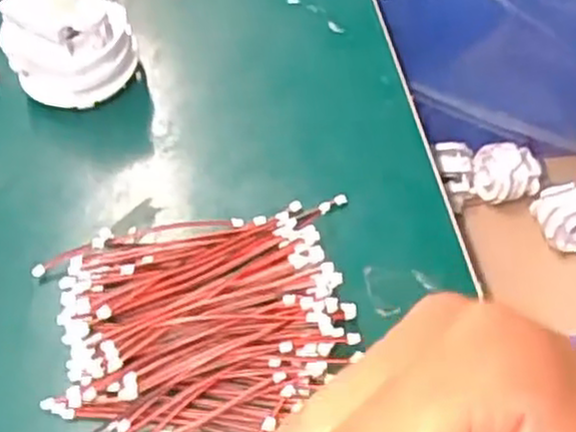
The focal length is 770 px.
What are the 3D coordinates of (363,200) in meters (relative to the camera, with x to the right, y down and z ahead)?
(0.040, -0.008, 0.404)

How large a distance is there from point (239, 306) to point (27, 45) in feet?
0.660

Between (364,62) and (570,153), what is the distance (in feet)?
1.913

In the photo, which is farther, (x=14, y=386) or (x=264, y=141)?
(x=264, y=141)

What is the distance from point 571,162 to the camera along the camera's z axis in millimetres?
963

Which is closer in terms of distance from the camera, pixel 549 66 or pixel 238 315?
pixel 238 315

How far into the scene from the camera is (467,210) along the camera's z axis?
0.941 metres

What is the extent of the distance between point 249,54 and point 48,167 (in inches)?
5.43

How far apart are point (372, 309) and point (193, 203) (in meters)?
0.113

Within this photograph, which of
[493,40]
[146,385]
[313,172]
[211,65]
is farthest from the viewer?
[493,40]

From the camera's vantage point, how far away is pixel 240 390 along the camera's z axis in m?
0.340

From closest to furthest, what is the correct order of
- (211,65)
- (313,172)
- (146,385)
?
(146,385) < (313,172) < (211,65)

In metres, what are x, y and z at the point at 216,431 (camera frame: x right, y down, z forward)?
(-0.031, 0.093, 0.336)

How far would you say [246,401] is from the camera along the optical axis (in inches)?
13.37

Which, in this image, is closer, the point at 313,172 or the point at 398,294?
the point at 398,294

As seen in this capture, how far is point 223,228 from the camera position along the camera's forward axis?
1.271 feet

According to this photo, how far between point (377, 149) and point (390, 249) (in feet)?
0.208

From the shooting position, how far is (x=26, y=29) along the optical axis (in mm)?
422

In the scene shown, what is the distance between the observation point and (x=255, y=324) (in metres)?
0.345

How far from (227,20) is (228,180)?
0.126 metres

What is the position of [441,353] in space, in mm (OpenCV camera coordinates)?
(31, 28, 157)

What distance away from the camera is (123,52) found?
1.478 feet

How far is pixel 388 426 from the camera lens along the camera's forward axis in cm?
14.9
